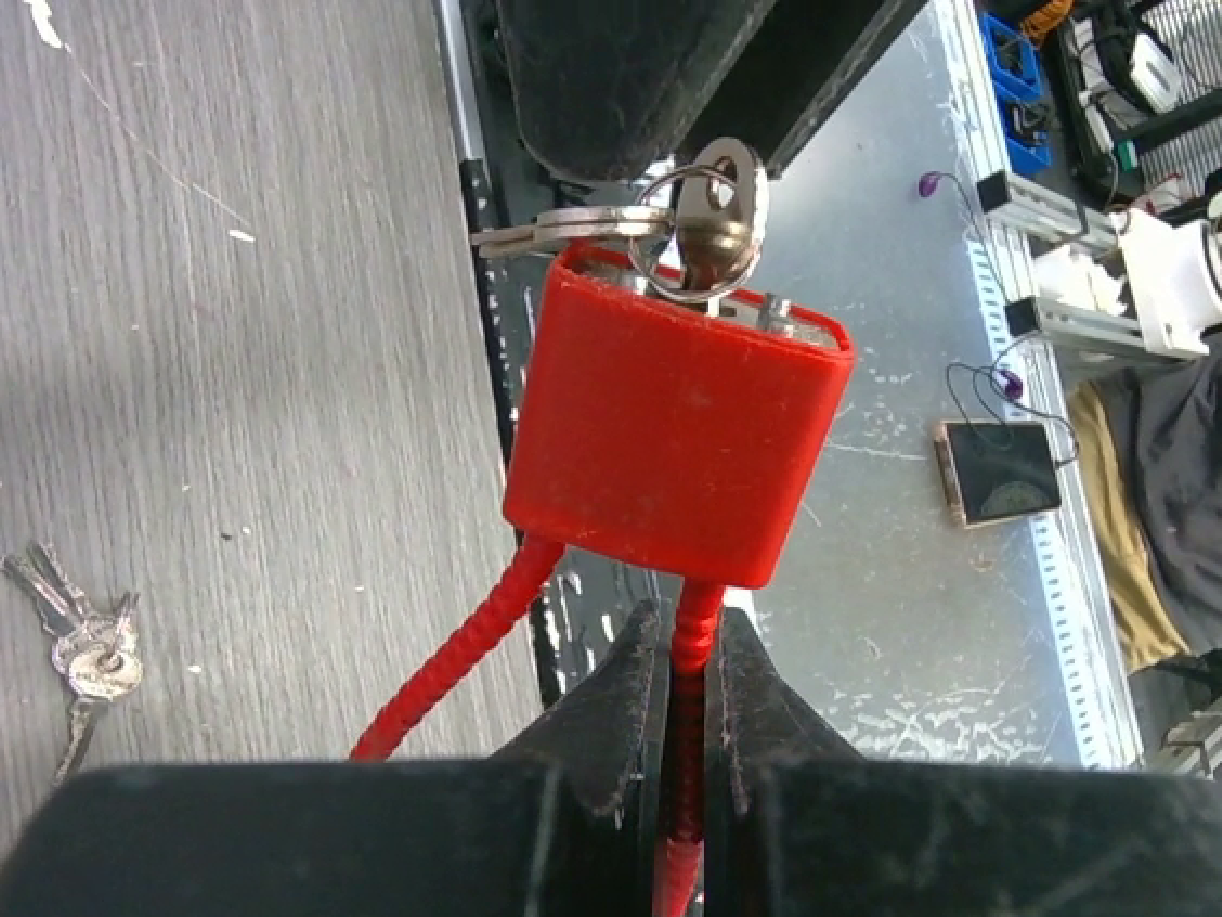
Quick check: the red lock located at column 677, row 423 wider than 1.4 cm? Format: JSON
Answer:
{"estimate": true}
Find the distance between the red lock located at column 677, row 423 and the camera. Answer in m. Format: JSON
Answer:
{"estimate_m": 0.090}
